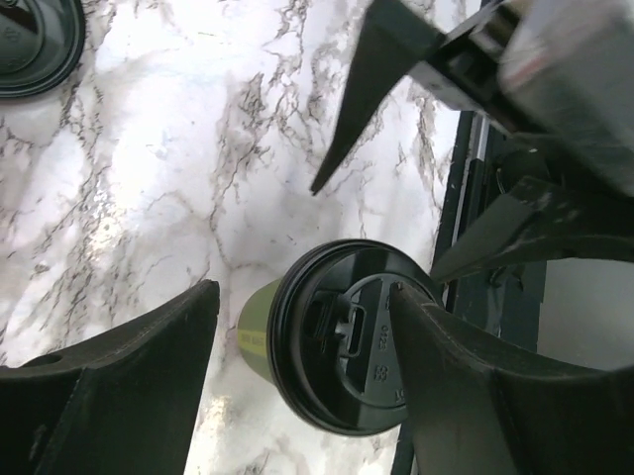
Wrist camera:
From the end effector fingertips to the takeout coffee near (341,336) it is 2.8 cm.
